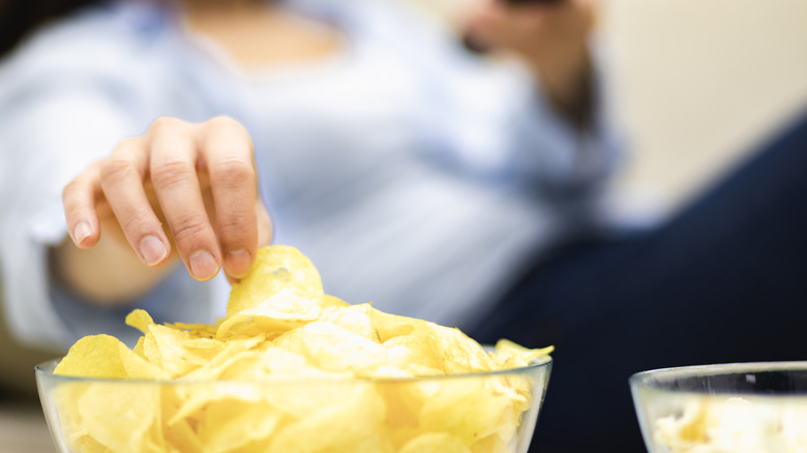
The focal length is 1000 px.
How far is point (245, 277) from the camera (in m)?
0.453
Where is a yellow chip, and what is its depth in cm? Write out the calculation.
Location: (106, 360)
Edges: (65, 356), (167, 374)
Span in pixels = √((167 - 65)² + (374 - 356)²) = 104 px
Real span ≈ 4.2 cm
Distance from the camera = focal length × real span / span in pixels = 1000 × 4.2 / 104 = 40.4 cm
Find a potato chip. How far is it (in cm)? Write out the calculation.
Location: (275, 278)
Edges: (230, 294), (316, 268)
Span in pixels = √((316 - 230)² + (294 - 268)²) = 90 px
Real span ≈ 4.1 cm
Distance from the camera = focal length × real span / span in pixels = 1000 × 4.1 / 90 = 45.6 cm
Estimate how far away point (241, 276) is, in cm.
45.3
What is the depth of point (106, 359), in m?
0.408
